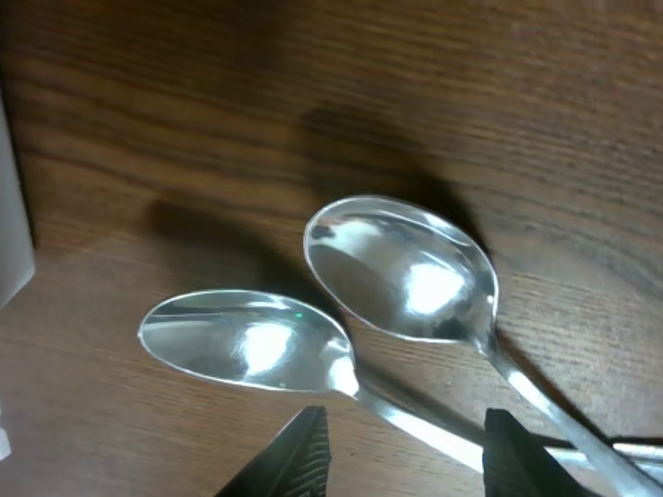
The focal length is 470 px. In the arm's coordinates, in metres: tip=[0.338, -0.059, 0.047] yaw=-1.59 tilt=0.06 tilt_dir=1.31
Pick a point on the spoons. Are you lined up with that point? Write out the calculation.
Spoons: at (405, 282)
Going straight down, the gripper lands at: (411, 305)
Offset right in the picture ≈ -0.002 m
Offset up in the picture ≈ 0.008 m
Picture right, in the arm's axes = (cos(yaw), sin(yaw)) = (cos(-1.59), sin(-1.59)) = (-0.019, -1.000)
Picture up, in the arm's axes = (-sin(yaw), cos(yaw)) = (1.000, -0.019)
Move = offset right × picture right + offset up × picture up = -0.002 × (-0.019, -1.000) + 0.008 × (1.000, -0.019) = (0.008, 0.002) m
New position = tip + move = (0.338, -0.059) + (0.008, 0.002) = (0.346, -0.057) m
Distance to move = √(0.008² + 0.002²) = 0.008 m
Lined up (within 0.02 m)? 0.008 < 0.02, so yes
